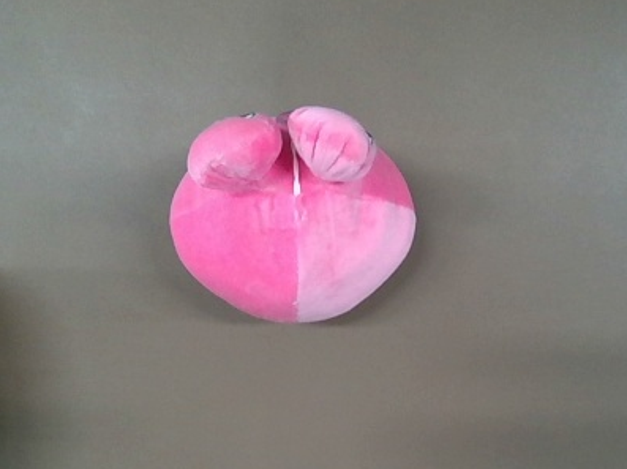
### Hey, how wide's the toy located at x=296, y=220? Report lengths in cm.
18.0 cm, roughly.

